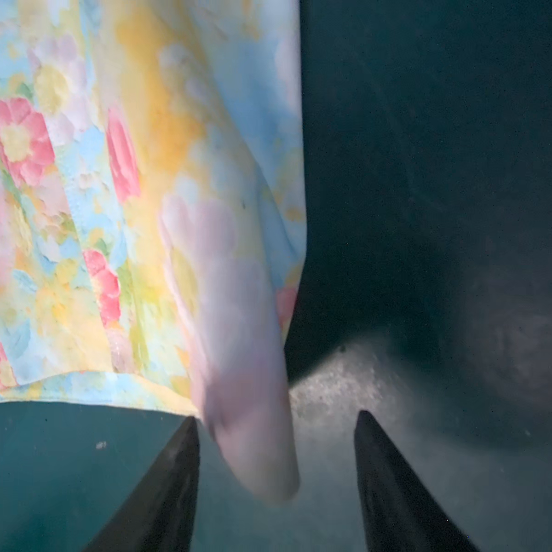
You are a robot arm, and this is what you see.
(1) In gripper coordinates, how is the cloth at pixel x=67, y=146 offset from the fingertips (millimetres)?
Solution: left 103 mm, up 68 mm, forward 102 mm
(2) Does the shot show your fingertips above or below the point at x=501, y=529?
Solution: above
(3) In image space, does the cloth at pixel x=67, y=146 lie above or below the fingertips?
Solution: above
